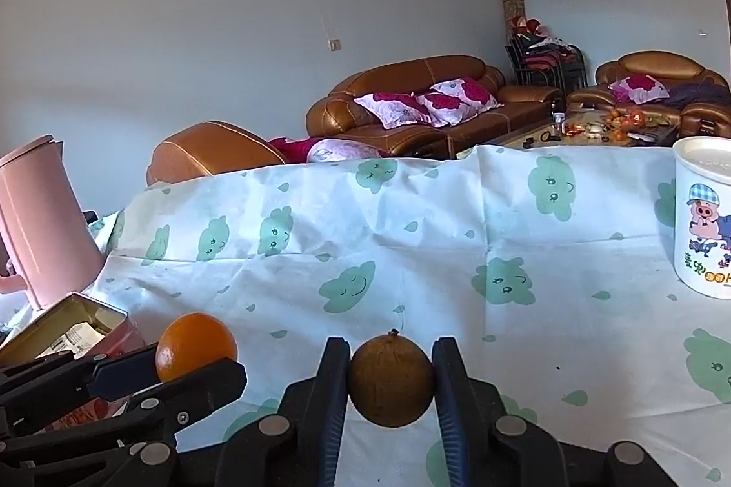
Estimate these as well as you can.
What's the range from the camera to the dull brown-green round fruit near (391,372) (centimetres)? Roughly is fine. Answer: around 10 cm
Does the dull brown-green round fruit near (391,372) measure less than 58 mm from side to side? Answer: yes
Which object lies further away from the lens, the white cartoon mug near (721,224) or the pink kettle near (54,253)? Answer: the pink kettle
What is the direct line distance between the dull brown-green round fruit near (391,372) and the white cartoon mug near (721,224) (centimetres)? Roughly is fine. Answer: around 24 cm
